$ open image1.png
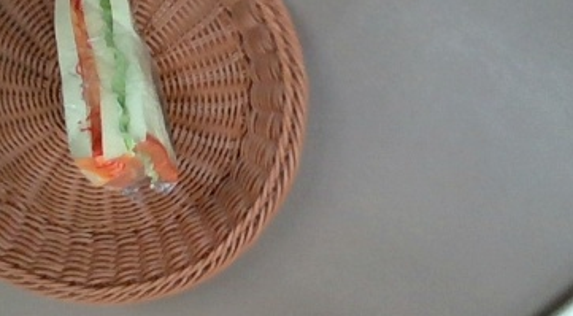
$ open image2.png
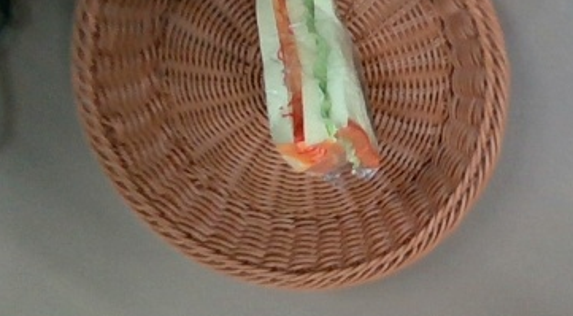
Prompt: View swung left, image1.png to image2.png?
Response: yes

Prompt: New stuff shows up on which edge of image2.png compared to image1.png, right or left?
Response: left

